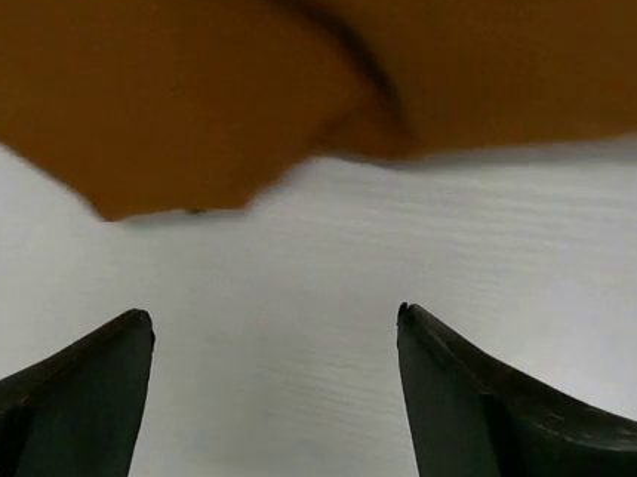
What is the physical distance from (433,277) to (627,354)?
0.275 ft

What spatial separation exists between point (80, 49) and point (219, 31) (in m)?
0.059

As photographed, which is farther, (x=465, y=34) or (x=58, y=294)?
(x=58, y=294)

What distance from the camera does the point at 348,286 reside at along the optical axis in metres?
0.255

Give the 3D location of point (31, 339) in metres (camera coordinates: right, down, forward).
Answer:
(-0.143, 0.051, 0.284)

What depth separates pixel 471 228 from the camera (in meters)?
0.243

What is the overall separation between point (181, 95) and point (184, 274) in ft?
0.263

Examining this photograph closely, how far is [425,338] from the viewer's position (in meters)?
0.120

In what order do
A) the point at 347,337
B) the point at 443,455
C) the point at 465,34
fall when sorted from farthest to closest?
the point at 347,337, the point at 465,34, the point at 443,455

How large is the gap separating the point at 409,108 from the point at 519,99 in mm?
41

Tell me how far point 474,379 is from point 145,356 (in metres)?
0.083

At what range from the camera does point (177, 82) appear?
0.237m

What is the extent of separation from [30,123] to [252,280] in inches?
4.58

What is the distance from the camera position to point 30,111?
242mm

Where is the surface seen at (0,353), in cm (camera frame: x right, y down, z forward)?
(-16.1, 5.8, 28.8)

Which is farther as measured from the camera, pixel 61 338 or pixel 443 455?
pixel 61 338

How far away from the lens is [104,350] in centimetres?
11.1

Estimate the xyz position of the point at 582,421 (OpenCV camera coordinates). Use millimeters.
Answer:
(34, 24, 77)

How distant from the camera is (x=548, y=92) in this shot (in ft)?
0.722

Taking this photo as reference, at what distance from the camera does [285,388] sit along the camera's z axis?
267mm

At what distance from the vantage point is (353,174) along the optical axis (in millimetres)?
247

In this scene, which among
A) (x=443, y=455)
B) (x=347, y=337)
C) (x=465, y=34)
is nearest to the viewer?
(x=443, y=455)
